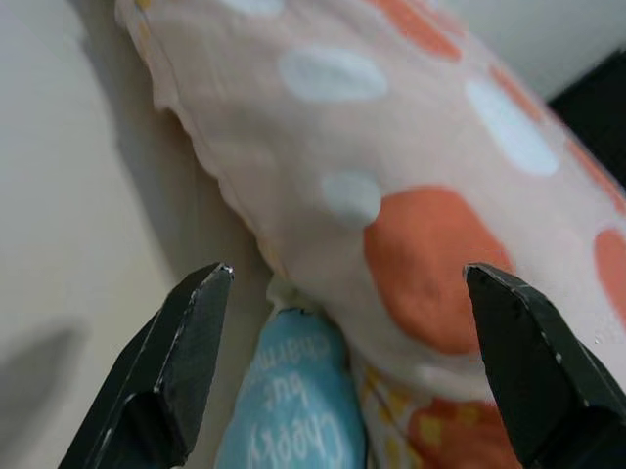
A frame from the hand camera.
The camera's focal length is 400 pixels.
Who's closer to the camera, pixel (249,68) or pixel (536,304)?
pixel (536,304)
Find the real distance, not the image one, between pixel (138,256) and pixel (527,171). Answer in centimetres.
19.2 cm
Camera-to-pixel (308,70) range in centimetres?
17.7 cm
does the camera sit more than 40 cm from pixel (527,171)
no
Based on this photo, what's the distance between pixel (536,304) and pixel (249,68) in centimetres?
15.7 cm
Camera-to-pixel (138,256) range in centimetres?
20.4 cm
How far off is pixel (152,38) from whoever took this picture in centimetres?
20.5 cm
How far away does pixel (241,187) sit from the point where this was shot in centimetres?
20.1 cm
